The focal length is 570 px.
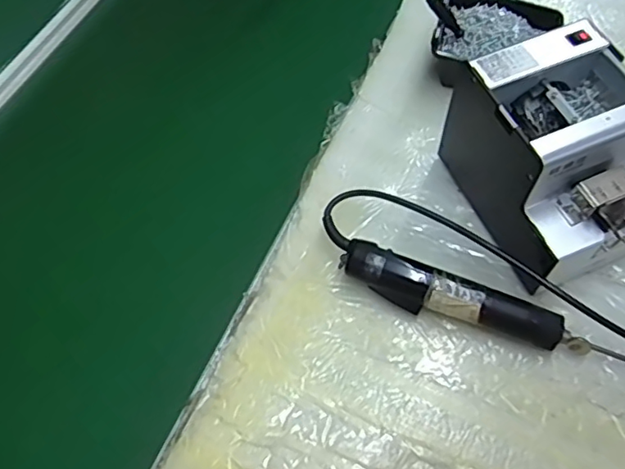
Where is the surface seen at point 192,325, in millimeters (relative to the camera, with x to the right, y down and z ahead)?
(-172, 130, 821)

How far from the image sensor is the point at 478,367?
50.4 centimetres

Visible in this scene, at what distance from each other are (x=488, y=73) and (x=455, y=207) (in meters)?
0.153

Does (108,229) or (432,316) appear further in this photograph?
(108,229)

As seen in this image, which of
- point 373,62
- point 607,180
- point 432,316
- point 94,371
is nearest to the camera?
point 607,180

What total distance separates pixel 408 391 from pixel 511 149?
0.735 feet

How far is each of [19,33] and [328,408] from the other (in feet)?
2.190

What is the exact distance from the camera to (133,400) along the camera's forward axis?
31.11 inches

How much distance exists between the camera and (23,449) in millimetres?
721

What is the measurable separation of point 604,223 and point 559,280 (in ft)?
0.285

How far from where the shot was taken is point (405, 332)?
524 mm

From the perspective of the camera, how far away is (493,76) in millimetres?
485

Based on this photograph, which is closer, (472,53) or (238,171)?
(472,53)

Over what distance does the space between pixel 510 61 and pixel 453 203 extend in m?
0.159

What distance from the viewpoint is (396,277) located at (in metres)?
0.522

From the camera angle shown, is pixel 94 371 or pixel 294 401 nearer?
pixel 294 401

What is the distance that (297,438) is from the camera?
1.587ft

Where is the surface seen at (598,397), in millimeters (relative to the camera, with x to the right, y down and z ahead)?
(245, 139, 486)

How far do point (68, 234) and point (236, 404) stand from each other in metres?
0.408

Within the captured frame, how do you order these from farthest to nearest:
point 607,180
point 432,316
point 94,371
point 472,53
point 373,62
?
point 94,371, point 373,62, point 472,53, point 432,316, point 607,180

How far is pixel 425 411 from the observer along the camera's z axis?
48.7 centimetres

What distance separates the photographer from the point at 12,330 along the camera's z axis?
740 millimetres

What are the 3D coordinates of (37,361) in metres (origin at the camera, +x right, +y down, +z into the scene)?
(-0.361, 0.167, 0.750)
